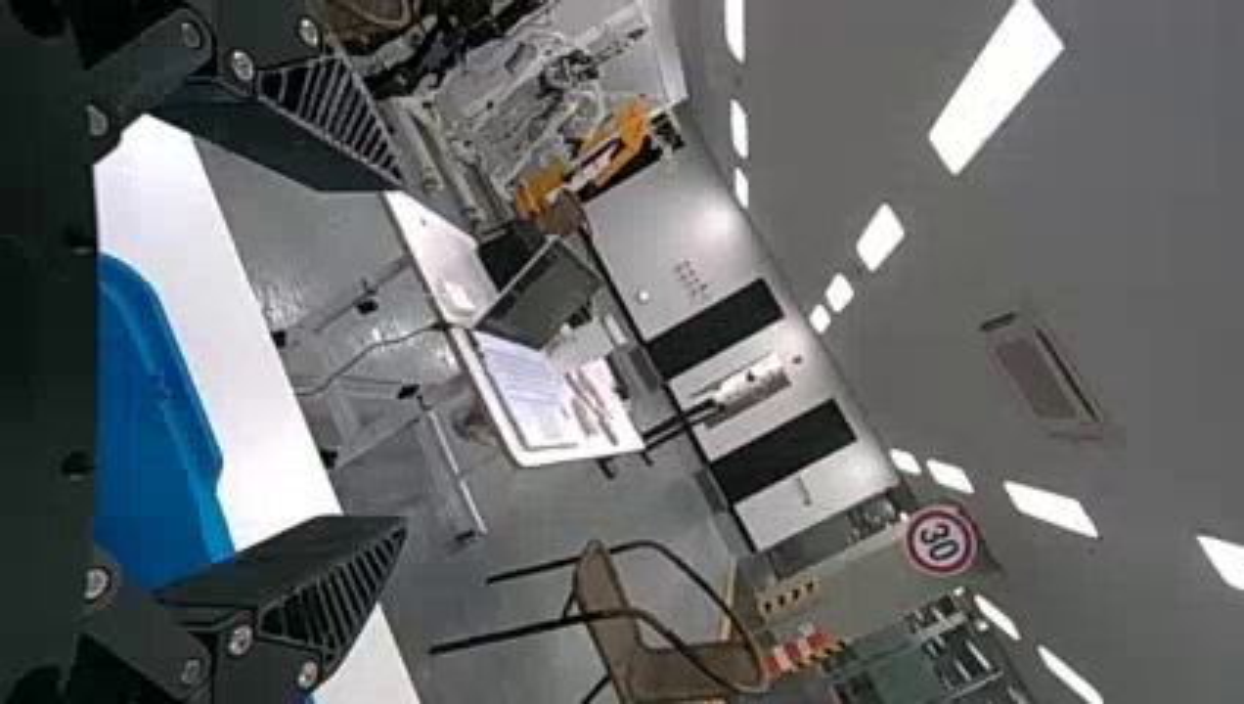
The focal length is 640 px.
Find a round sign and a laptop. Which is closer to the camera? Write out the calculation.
Round sign: at (940, 529), depth: about 435.0 cm
Laptop: at (555, 286), depth: about 129.3 cm
Comparison: 129.3 < 435.0
Closer: laptop
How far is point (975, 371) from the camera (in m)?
4.792
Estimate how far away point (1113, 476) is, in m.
3.687
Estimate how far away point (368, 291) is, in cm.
125.0
